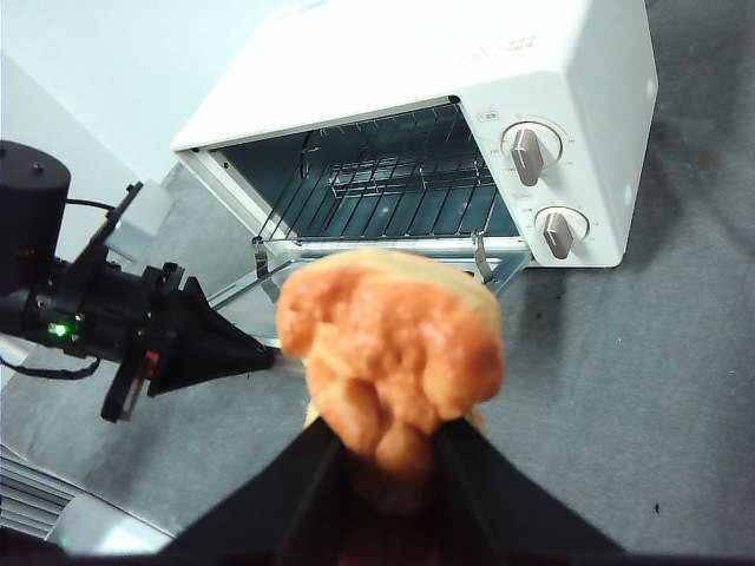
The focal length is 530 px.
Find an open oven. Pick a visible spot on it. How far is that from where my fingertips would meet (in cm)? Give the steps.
Where the fingertips would meet: pixel (391, 409), depth ≈ 12.3 cm
Open oven: pixel (566, 83), depth ≈ 28.5 cm
Forward = object depth - fingertip depth = 28.5 - 12.3 = 16.2 cm
Right of the fingertips ≈ 9.5 cm
Down from the fingertips ≈ -13.6 cm
Total distance = sqrt(forward^2 + right^2 + down^2) = sqrt(16.2^2 + 9.5^2 + (-13.6)^2) = 23.2 cm
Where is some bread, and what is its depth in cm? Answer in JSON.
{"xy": [395, 342], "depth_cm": 9.4}
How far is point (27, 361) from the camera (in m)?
0.816
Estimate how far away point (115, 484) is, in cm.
55.7
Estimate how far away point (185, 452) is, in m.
0.535
